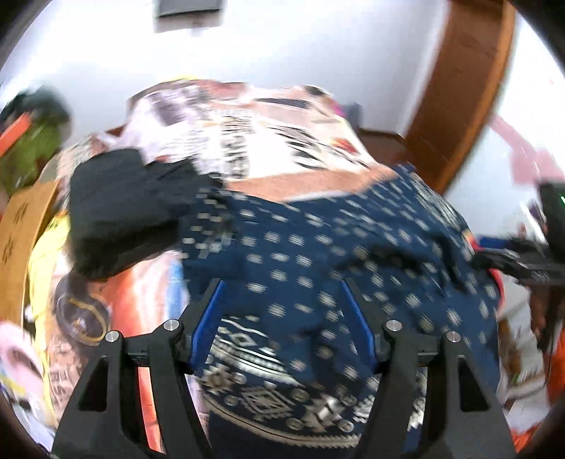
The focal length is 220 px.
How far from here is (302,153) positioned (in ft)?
1.265

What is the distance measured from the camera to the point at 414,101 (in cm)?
160.7

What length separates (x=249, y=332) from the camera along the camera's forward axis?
193 millimetres

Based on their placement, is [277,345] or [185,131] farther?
[185,131]

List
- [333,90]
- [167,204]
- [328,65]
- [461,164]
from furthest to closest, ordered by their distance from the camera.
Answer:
[333,90] → [328,65] → [461,164] → [167,204]

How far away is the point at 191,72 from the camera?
3.254 ft

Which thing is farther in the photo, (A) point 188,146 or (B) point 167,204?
(A) point 188,146

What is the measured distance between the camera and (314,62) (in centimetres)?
119.3

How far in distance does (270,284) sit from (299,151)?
0.867 feet

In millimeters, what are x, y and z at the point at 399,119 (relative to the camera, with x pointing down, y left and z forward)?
(-1137, -1217, 1830)

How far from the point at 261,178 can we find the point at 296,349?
0.889ft

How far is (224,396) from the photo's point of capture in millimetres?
152

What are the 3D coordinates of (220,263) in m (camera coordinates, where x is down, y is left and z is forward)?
(0.040, 0.070, 0.235)

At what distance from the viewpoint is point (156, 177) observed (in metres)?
0.360

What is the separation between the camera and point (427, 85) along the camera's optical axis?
1373mm

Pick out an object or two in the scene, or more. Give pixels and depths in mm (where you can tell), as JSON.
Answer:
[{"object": "navy patterned garment", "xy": [318, 248]}, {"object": "printed blanket", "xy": [268, 142], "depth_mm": 393}, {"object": "black garment", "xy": [123, 197], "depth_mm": 251}]

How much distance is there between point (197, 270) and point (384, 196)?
289 millimetres

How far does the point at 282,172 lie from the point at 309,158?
0.062m
